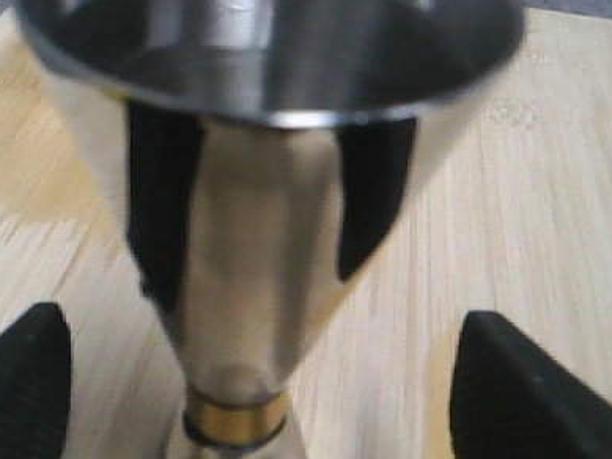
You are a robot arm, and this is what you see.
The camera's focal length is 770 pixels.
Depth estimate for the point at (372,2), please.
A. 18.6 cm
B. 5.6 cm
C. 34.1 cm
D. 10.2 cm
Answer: D.
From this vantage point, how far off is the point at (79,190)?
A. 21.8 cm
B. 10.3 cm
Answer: A.
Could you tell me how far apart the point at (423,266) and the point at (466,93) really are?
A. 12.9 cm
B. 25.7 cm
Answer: A.
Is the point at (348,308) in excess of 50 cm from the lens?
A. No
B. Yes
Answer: A.
